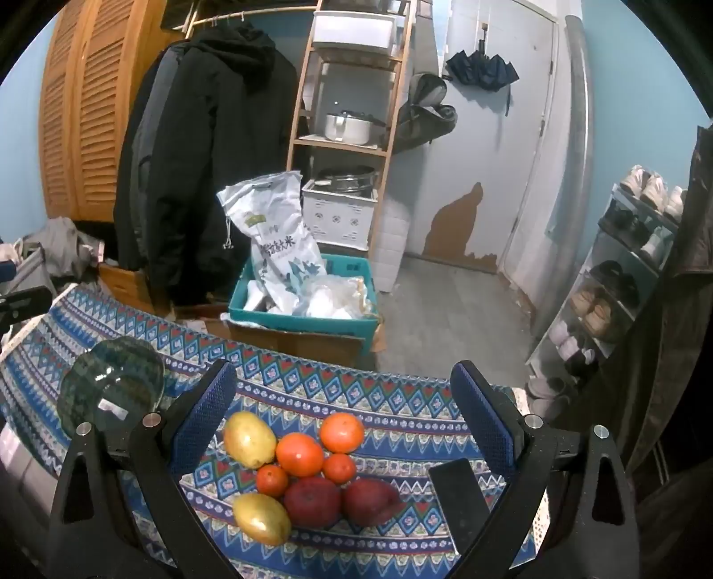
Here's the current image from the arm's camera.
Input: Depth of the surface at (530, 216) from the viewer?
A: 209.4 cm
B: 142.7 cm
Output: B
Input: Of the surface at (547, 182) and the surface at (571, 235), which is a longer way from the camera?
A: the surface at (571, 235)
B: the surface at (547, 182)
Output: B
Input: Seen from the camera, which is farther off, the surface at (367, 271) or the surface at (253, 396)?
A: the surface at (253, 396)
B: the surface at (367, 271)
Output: B
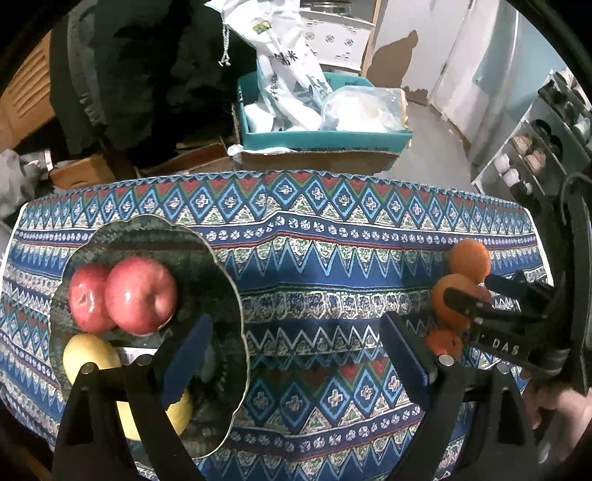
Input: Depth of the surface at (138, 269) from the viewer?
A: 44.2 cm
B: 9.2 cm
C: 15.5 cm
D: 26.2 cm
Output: C
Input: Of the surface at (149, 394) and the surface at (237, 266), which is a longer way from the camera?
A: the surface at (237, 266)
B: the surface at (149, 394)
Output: A
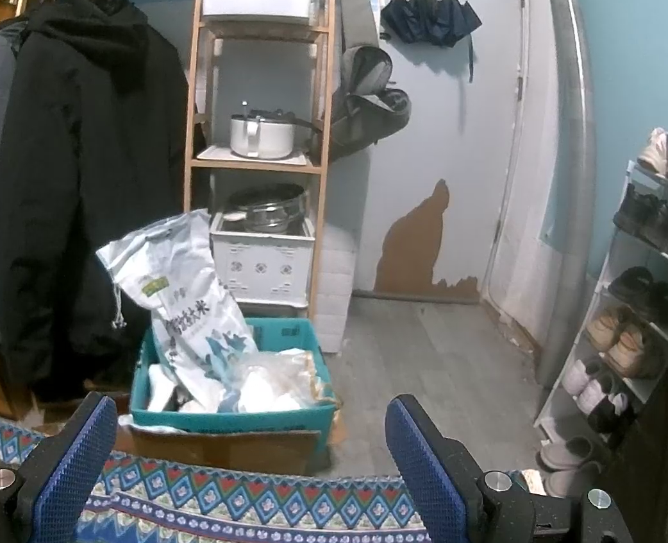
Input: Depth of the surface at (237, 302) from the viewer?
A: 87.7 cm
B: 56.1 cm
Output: A
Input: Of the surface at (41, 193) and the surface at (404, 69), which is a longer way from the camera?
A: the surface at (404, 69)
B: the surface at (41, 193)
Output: A
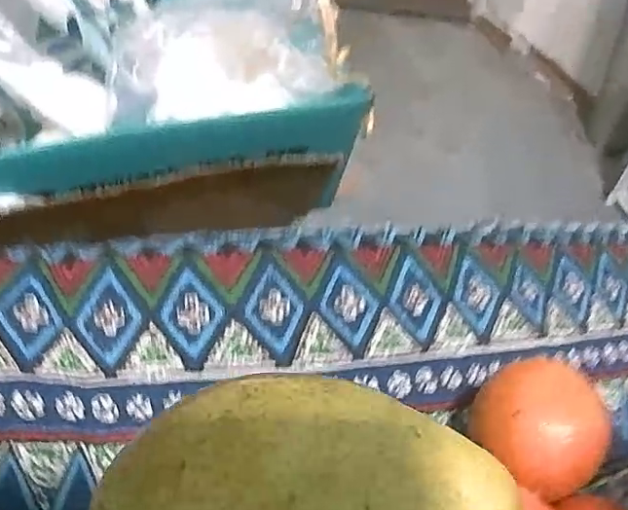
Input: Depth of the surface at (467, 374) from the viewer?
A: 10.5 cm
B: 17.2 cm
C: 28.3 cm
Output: C
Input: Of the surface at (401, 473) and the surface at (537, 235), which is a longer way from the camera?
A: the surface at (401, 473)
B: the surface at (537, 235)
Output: B
